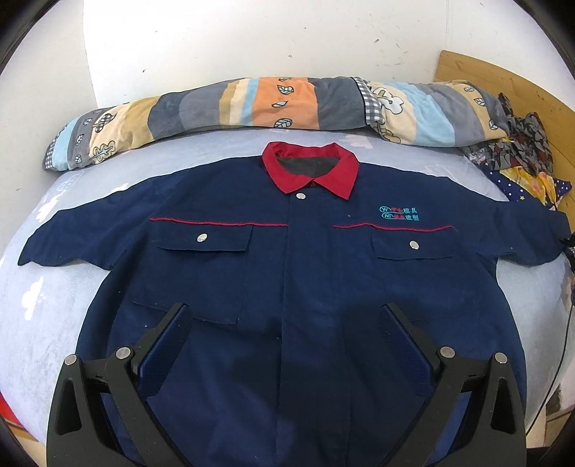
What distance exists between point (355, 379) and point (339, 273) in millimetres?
115

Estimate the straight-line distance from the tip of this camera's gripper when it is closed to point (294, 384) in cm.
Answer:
8.6

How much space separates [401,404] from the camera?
0.134m

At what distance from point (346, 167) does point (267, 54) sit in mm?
852

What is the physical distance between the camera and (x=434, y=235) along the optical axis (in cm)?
26.9

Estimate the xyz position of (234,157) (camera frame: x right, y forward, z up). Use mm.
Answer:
(-102, 408, 164)

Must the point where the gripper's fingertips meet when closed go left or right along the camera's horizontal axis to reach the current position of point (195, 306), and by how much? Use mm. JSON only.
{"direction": "left", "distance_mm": 91}

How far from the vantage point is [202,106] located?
1.566 feet

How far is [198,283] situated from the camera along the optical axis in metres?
0.225

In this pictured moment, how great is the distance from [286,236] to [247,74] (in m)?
0.973

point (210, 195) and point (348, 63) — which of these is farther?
point (348, 63)

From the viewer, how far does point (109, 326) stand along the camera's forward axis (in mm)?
174

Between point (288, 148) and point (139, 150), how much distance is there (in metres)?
0.480

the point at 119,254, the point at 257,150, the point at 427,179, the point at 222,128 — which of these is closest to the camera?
the point at 119,254

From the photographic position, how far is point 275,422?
0.131 m

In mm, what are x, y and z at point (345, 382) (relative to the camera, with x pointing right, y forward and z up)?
(50, 155, -120)

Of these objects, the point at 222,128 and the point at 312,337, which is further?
the point at 222,128

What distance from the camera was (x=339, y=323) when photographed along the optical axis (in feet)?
0.641

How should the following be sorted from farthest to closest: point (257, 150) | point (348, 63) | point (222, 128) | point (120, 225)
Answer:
point (348, 63)
point (222, 128)
point (257, 150)
point (120, 225)

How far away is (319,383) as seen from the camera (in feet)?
0.507

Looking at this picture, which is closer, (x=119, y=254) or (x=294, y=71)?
(x=119, y=254)

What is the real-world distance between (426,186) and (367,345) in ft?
1.059

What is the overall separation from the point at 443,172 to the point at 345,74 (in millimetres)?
794

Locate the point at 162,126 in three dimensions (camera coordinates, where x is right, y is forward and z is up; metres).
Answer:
(-0.349, 0.498, 0.323)

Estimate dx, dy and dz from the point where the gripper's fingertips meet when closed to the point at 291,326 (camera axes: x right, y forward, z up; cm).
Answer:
(0.6, 6.1, -4.4)

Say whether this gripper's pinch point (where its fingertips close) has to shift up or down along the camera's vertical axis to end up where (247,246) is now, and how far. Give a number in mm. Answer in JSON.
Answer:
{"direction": "up", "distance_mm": 28}

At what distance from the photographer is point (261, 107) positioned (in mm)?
488
